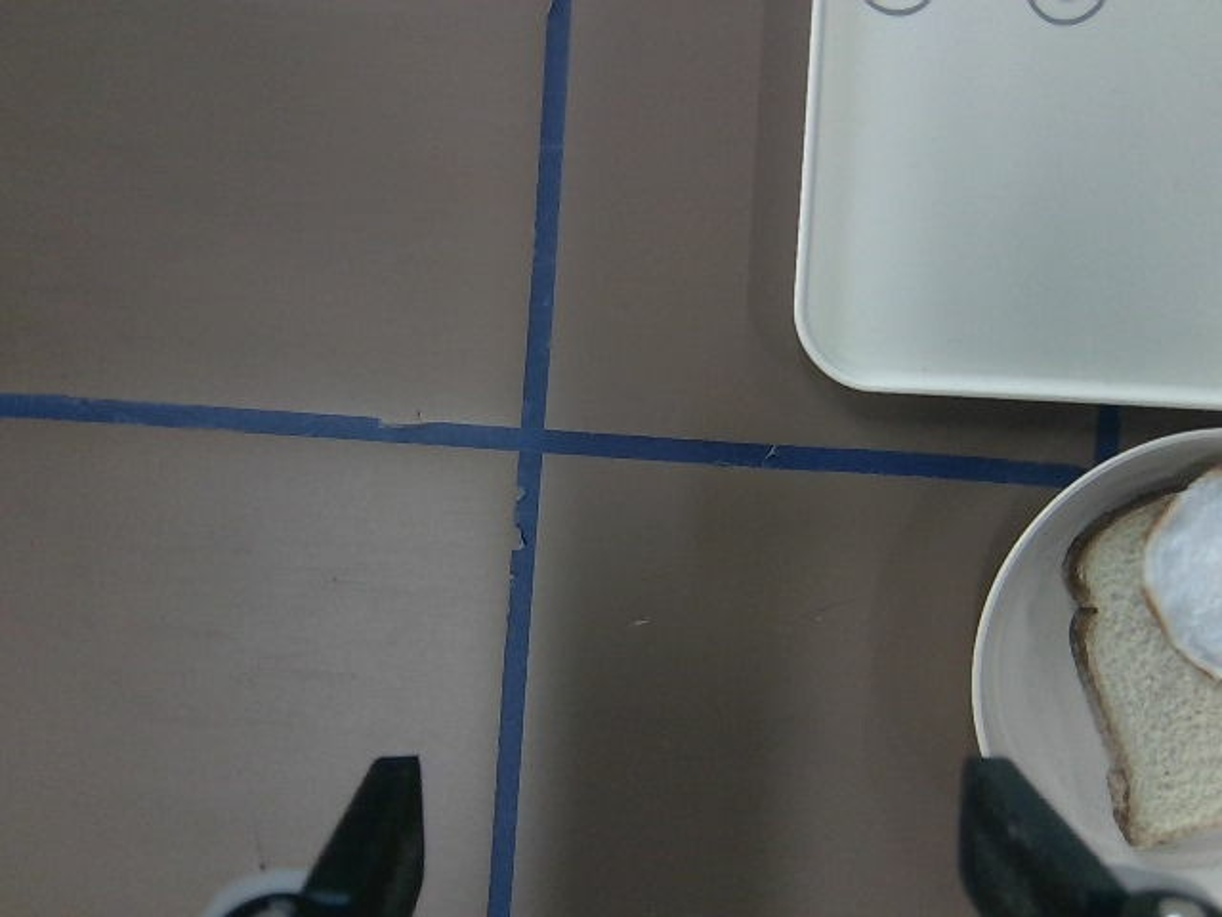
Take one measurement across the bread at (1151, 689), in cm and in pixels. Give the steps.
Actual span ≈ 13.3 cm
Edges: (1107, 515), (1189, 833)
Span in pixels = sqrt((1189 - 1107)^2 + (833 - 515)^2) = 328 px
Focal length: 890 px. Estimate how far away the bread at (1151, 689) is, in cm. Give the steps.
Depth = focal length * actual span / span in pixels = 890 * 13.3 / 328 = 36.1 cm
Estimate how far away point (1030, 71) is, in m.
0.362
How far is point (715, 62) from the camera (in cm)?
36.4
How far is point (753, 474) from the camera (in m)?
0.371
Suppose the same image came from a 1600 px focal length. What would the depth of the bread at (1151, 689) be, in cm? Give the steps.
Depth = focal length * actual span / span in pixels = 1600 * 13.3 / 328 = 64.9 cm
